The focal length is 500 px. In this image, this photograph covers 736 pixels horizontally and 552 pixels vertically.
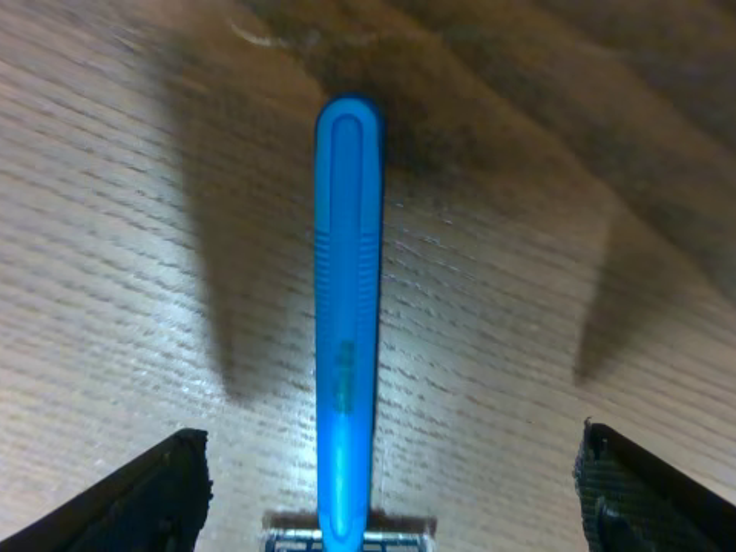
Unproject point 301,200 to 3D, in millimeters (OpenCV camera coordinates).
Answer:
(-12, -13, 88)

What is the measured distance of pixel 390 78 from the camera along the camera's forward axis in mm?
79

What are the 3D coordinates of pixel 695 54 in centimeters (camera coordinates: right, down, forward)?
(5.1, -3.5, 7.5)

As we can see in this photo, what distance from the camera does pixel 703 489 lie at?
0.071 m

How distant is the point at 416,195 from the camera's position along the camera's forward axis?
8.7cm

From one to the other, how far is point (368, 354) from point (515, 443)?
1.89 inches

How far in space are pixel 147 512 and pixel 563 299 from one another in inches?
3.25

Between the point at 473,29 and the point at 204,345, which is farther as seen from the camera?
the point at 204,345

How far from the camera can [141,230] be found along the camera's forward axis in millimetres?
92

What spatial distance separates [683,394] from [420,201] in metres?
0.072

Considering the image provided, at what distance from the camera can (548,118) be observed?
0.264ft

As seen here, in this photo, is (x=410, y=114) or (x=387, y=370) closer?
(x=410, y=114)

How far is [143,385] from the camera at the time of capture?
0.108m

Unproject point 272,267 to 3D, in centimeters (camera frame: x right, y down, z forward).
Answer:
(-1.8, -0.2, 9.4)

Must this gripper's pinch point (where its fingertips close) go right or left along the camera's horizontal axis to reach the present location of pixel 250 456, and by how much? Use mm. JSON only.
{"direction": "left", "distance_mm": 29}

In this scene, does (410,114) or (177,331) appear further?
(177,331)

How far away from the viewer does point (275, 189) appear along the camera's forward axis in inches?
3.45

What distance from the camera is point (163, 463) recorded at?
8.8cm

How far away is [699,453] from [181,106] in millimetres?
131

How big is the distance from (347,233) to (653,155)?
54 millimetres

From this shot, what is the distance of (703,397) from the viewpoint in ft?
0.344

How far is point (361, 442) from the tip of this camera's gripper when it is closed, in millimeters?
5

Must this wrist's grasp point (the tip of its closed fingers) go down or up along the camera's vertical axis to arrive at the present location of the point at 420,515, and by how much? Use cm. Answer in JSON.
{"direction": "down", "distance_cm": 2.6}

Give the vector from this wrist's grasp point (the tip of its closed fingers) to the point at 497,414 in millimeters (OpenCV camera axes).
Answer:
(27, -4, 13)

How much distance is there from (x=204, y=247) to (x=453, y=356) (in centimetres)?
5.3
